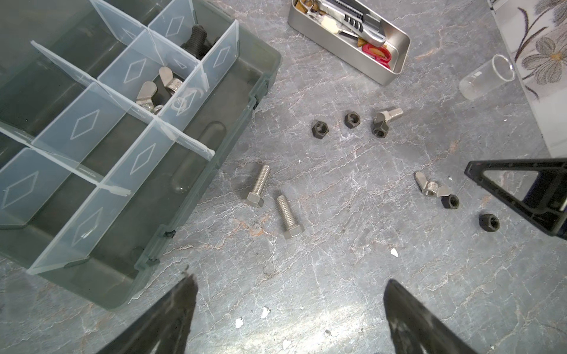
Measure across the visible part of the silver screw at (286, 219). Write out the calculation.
Real span ≈ 4.2 cm
Edges: (277, 204), (295, 235)
Span in pixels = √((295 − 277)² + (235 − 204)²) = 36 px
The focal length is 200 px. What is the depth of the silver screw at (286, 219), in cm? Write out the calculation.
Depth = focal length × real span ÷ span in pixels = 200 × 4.2 ÷ 36 = 23.3 cm
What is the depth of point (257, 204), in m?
0.233
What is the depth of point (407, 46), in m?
0.334
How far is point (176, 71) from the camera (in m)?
0.252
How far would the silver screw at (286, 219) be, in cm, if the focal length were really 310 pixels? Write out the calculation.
Depth = focal length × real span ÷ span in pixels = 310 × 4.2 ÷ 36 = 36.2 cm
